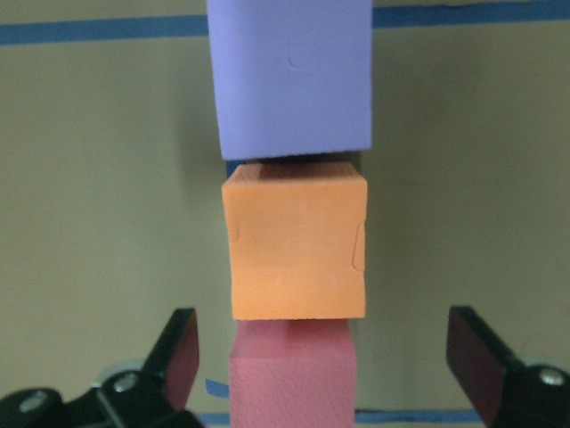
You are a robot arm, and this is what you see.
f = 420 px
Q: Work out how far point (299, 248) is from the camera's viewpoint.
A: 17.1 centimeters
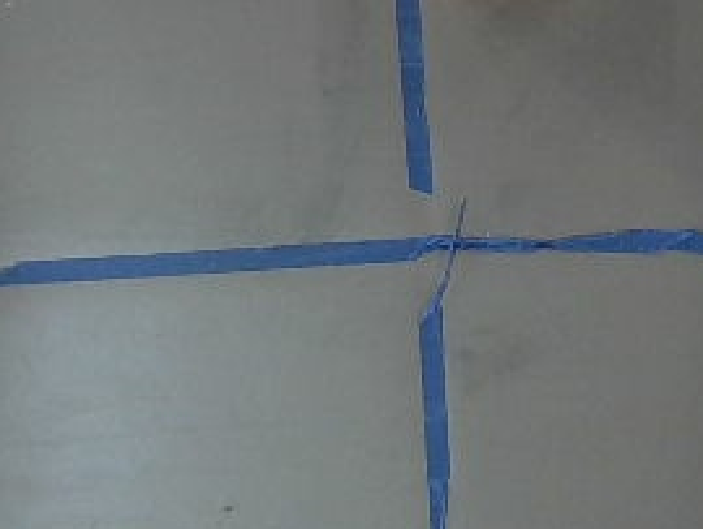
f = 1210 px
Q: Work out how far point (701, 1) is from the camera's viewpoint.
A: 47.9 centimeters
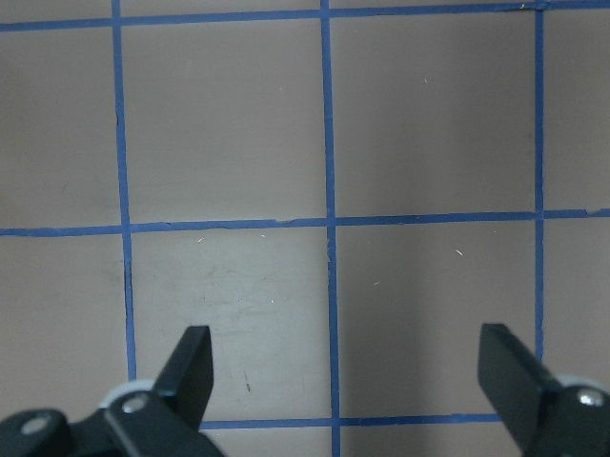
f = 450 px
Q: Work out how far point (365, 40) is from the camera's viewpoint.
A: 50.8 centimeters
